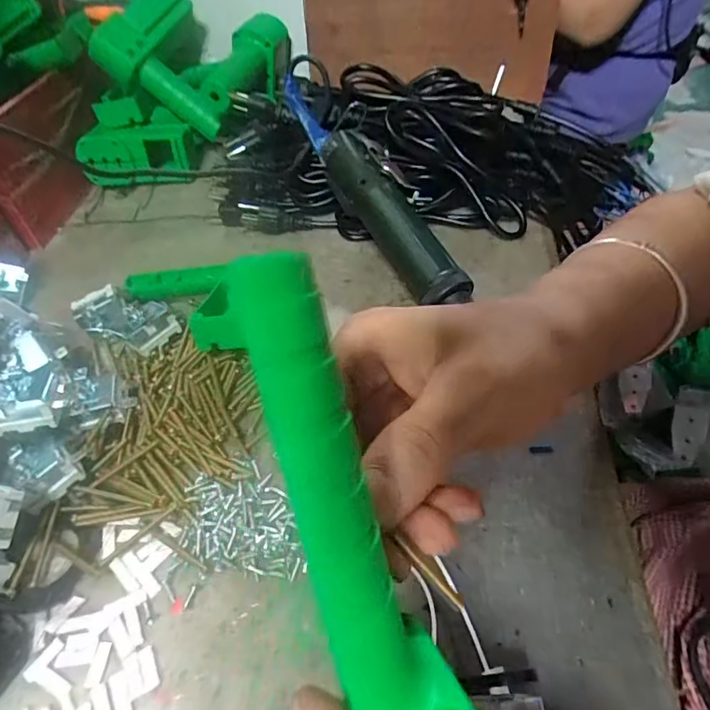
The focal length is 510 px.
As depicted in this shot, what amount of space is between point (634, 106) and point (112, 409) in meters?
1.143

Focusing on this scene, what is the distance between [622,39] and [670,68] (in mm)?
186

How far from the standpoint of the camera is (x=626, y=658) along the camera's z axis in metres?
0.244

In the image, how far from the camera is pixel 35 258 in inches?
19.43

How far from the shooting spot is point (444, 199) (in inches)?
19.31

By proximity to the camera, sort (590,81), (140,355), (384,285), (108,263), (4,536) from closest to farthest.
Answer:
(4,536) → (140,355) → (384,285) → (108,263) → (590,81)

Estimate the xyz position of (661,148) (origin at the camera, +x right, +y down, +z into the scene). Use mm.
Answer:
(1205, -814, 1996)

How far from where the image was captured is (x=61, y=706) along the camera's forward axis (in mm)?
248

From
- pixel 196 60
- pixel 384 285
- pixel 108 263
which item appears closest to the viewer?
pixel 384 285

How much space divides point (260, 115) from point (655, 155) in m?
2.032

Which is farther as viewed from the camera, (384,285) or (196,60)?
(196,60)

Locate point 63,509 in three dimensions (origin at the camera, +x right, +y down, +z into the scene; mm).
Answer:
(-179, 95, 312)

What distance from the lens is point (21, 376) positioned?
311mm

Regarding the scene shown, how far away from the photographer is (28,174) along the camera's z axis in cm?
47.1

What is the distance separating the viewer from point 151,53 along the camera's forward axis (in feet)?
1.735

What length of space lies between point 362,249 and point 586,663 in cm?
35.2

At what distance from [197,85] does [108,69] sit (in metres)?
0.100

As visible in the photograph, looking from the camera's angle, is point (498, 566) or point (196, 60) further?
point (196, 60)

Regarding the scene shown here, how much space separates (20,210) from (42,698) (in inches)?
16.45

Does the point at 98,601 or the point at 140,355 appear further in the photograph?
the point at 140,355

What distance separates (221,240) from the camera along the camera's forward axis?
0.508 meters

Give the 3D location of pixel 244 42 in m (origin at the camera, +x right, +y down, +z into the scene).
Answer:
(-0.118, -0.335, 0.542)

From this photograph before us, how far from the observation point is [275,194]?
0.507 meters
